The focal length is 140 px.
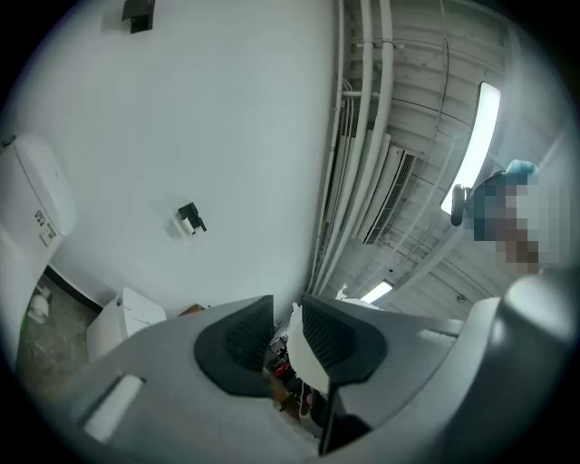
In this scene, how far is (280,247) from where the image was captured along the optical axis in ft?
5.96

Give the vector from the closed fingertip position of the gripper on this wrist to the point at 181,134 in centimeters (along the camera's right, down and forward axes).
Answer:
(-58.2, -56.6, 41.1)

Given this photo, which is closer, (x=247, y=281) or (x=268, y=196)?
(x=268, y=196)

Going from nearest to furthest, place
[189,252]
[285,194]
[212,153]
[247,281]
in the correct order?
[212,153] → [189,252] → [285,194] → [247,281]

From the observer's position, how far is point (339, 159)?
60.93 inches

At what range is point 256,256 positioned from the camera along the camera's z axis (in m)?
1.55

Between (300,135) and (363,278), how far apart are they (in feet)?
9.24

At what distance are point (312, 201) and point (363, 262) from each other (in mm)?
1612

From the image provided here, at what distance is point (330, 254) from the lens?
2.43m

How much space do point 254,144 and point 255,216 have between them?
1.989 feet

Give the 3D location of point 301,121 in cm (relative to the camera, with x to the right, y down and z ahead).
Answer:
(10.1, -96.7, 102.0)

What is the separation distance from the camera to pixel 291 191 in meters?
1.41

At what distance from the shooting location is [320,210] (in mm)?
2134

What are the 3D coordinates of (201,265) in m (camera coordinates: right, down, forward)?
(-0.759, 0.294, 1.042)

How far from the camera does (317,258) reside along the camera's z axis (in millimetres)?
2858

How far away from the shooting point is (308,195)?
65.77 inches

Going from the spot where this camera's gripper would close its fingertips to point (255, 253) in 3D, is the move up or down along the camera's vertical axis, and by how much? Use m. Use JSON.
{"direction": "down", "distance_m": 0.197}

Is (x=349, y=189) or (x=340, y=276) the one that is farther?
(x=340, y=276)

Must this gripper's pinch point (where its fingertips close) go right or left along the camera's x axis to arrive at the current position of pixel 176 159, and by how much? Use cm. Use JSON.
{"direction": "left", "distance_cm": 63.0}

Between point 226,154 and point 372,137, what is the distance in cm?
135.8

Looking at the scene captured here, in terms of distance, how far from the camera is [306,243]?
7.786ft

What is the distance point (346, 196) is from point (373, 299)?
1971 millimetres

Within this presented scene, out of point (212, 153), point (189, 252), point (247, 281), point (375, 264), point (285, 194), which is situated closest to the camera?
point (212, 153)

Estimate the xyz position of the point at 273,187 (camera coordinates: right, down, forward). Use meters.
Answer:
(-0.153, -0.402, 1.210)

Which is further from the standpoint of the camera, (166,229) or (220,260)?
(220,260)

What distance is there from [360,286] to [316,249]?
137.9cm

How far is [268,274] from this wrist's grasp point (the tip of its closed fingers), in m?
1.96
